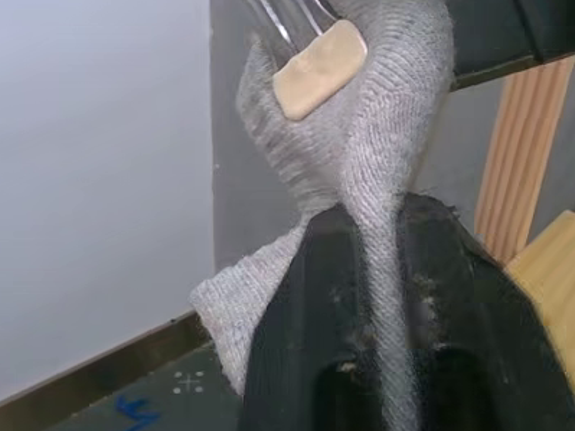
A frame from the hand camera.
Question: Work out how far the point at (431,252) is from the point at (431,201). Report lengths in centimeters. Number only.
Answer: 1.8

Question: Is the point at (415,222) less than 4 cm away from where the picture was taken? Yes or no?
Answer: no

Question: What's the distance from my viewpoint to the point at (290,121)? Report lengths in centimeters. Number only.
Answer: 11.3

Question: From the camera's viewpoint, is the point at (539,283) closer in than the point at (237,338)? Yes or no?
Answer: no

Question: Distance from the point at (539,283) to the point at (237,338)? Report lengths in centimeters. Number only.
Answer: 35.6

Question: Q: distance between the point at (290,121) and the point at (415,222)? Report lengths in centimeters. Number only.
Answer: 4.0

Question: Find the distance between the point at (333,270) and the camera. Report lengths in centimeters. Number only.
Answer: 7.6

